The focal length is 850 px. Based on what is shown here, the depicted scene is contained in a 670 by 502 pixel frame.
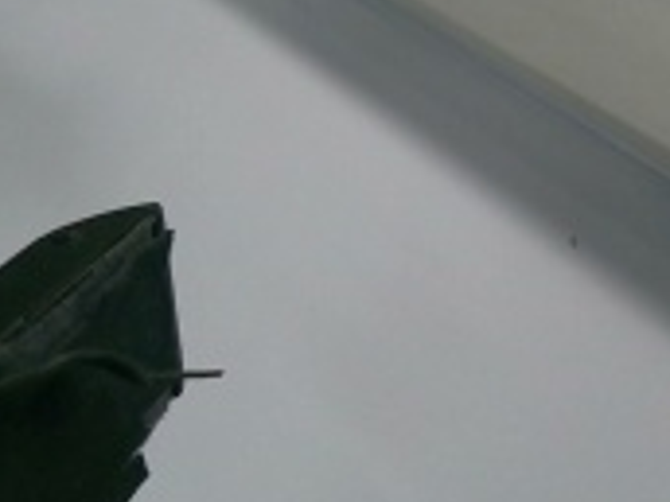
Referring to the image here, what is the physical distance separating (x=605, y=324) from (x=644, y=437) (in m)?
0.04

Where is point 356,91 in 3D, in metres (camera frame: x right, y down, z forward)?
(0.009, -0.060, 0.318)

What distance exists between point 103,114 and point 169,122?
1.05 inches

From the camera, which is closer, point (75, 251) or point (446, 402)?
point (75, 251)

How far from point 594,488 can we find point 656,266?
7.3cm

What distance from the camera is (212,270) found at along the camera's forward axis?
279 millimetres

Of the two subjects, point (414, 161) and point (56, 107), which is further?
point (56, 107)

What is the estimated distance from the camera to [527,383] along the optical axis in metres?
0.23

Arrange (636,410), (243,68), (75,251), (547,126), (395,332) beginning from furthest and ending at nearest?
(243,68), (547,126), (395,332), (636,410), (75,251)

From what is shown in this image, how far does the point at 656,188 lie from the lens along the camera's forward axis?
0.27 meters

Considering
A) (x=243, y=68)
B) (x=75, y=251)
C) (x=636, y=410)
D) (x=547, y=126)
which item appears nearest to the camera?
(x=75, y=251)

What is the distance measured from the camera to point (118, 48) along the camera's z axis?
0.35 meters

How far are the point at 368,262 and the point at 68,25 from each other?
0.602 feet

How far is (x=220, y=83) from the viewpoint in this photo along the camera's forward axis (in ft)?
1.09

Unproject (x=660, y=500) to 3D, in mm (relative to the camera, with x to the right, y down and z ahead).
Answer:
(82, 64, 208)

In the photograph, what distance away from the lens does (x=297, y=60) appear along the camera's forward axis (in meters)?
0.34

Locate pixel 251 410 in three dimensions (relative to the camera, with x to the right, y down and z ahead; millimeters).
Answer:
(-22, 44, 246)

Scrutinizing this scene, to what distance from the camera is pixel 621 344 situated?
9.23 inches

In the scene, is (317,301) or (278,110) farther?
(278,110)

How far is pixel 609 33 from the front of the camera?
0.960 feet

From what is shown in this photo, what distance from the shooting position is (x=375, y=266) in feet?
0.88

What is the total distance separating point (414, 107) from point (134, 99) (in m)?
0.11

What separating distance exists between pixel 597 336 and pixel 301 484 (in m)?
0.09
